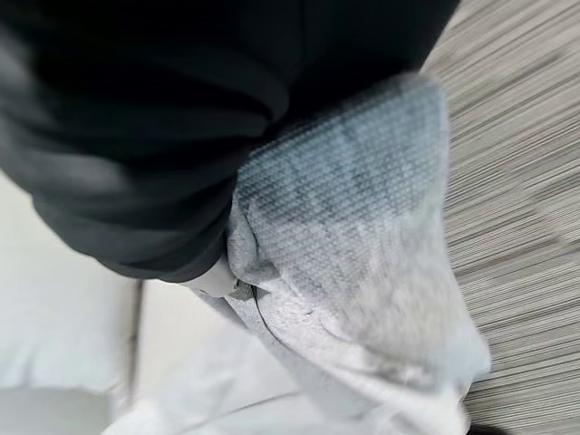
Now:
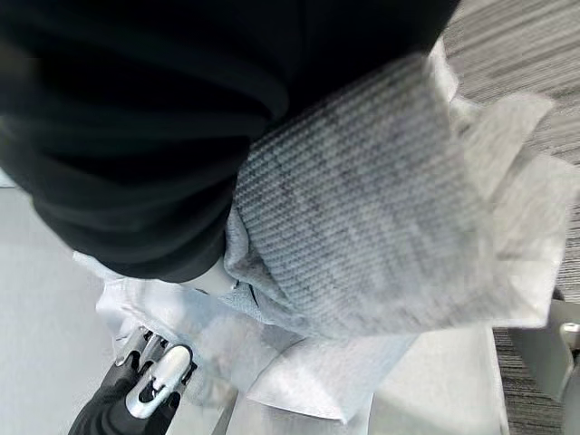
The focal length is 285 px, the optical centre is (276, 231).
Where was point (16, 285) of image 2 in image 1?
out of view
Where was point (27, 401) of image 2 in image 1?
out of view
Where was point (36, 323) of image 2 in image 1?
out of view
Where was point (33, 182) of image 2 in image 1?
on the gripper
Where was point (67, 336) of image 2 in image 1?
out of view
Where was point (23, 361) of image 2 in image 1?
out of view
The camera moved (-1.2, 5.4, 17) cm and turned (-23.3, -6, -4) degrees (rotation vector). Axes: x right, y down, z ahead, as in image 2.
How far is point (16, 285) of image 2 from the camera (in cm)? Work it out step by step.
Match in image 1: out of view, so can't triangulate
Depth ≈ 45.2 cm
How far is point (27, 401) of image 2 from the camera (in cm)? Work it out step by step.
Match in image 1: out of view, so can't triangulate
Depth ≈ 46.0 cm
